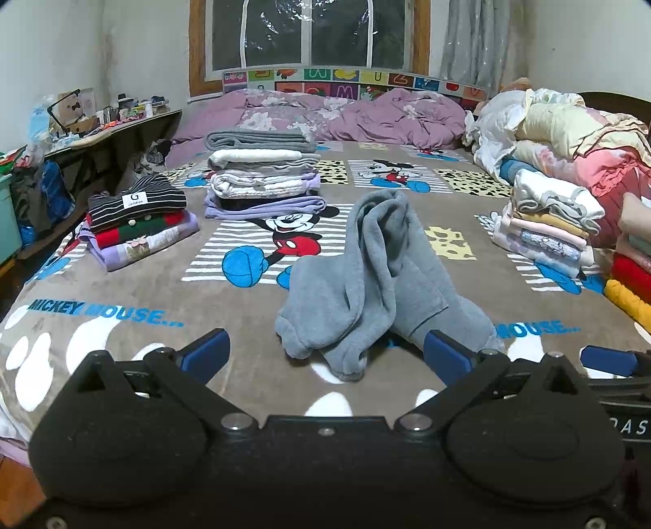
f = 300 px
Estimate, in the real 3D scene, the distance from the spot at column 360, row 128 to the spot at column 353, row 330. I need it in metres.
1.377 m.

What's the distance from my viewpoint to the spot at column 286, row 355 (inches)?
13.2 in.

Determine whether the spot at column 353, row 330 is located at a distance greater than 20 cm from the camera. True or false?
True.

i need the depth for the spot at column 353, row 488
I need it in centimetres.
4.2 cm.

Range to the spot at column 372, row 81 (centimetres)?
159.4 cm.

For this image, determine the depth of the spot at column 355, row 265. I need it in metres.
0.322 m.

